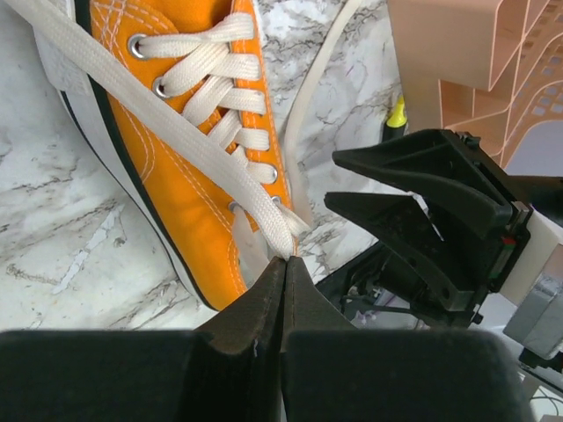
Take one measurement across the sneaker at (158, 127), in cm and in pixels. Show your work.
Actual span ≈ 8.3 cm
Edge pixels: (102, 161), (262, 65)
Apparent span = √((262 - 102)² + (161 - 65)²) = 187 px
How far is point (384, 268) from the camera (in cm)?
54.1
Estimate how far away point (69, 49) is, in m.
0.12
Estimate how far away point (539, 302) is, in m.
0.17
